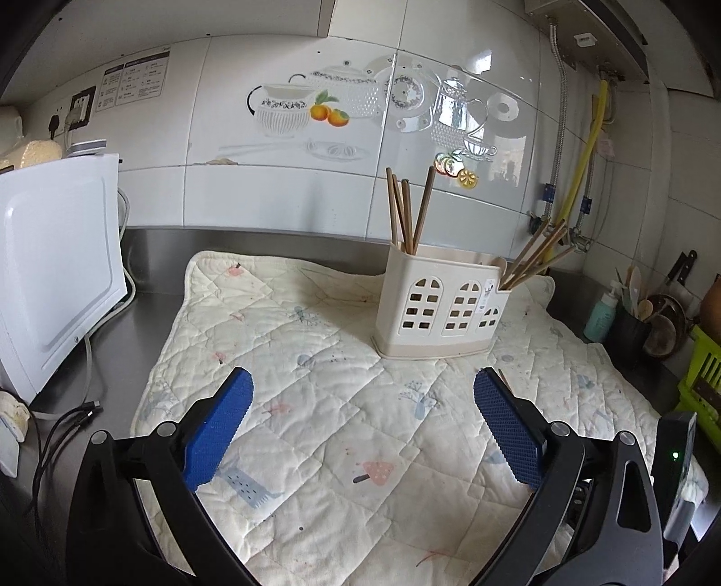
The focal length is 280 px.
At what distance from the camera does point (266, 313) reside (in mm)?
411

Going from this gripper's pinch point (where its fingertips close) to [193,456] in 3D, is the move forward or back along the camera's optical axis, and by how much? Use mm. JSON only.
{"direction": "back", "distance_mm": 74}

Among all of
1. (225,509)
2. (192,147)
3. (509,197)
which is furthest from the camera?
(509,197)

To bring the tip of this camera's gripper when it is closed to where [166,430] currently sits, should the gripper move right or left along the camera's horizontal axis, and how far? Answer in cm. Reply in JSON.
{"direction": "left", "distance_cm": 5.8}

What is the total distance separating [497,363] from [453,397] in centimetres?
12.8

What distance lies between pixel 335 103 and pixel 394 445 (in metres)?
0.48

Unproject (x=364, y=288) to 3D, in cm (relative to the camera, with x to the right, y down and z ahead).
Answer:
(0.2, -0.5, 47.4)

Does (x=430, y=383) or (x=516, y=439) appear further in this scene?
(x=430, y=383)

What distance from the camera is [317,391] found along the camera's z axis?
0.28 meters

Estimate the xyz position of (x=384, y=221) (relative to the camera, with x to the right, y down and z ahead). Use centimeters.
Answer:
(3.6, -12.4, 48.1)

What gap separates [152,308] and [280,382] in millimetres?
294

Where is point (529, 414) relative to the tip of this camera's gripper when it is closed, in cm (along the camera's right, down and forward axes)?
(5.4, 0.5, -5.9)

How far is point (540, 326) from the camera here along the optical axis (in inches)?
20.76

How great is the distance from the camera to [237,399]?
0.302 feet

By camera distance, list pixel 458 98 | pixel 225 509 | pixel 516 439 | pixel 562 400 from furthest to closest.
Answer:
pixel 458 98 → pixel 562 400 → pixel 225 509 → pixel 516 439

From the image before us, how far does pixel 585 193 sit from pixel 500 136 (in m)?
0.29

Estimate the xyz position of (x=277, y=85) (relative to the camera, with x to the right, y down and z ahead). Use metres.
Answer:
(-0.140, -0.333, 0.343)

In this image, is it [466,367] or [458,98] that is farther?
[458,98]

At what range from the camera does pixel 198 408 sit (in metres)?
0.07

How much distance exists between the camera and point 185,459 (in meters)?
0.05

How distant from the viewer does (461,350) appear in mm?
390

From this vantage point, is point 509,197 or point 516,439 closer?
point 516,439

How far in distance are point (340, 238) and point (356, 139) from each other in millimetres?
172

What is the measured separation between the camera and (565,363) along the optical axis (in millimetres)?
395

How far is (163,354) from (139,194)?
311 millimetres

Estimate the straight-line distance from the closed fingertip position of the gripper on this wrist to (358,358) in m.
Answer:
0.23

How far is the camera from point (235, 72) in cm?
31.4
